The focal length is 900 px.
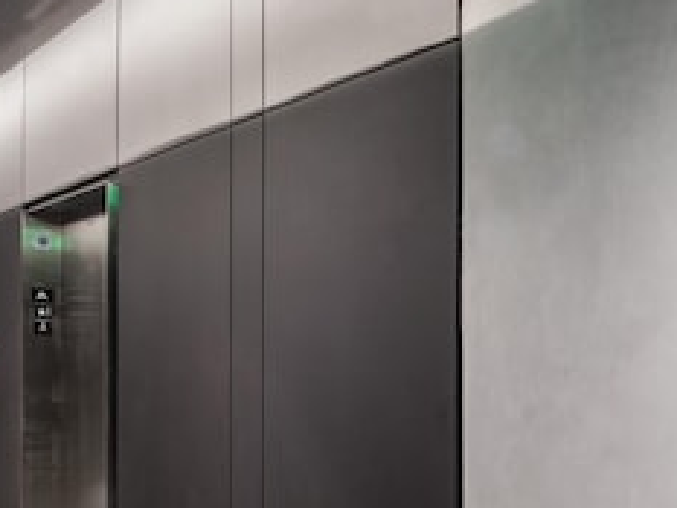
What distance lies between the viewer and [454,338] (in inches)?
136

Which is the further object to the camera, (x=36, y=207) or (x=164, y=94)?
(x=36, y=207)

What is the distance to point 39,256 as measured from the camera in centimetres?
730

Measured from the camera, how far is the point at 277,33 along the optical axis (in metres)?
4.62

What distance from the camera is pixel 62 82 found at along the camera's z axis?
272 inches

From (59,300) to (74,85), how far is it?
1645 mm

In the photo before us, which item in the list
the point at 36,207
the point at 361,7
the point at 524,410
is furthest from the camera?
the point at 36,207

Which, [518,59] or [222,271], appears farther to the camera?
[222,271]

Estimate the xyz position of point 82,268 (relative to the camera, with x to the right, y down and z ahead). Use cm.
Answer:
(-186, 14, 713)

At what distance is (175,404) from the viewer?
17.1 ft

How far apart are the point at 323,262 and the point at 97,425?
3.37 meters

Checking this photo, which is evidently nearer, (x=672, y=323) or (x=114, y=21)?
(x=672, y=323)

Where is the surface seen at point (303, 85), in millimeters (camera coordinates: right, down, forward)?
(-137, -774, 4388)

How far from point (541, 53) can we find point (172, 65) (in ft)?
9.42

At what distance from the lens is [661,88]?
276 centimetres

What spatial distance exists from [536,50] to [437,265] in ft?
2.94

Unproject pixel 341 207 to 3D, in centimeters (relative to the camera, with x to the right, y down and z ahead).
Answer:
(3, -20, 408)

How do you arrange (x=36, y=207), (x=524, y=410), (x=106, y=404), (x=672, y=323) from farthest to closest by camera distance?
(x=36, y=207) > (x=106, y=404) > (x=524, y=410) > (x=672, y=323)

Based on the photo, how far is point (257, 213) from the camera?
465 centimetres

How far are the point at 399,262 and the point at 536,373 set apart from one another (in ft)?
2.89

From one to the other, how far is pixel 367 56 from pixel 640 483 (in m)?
2.21

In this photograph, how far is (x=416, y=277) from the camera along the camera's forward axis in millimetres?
3654

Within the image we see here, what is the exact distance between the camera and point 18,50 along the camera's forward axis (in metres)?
6.33
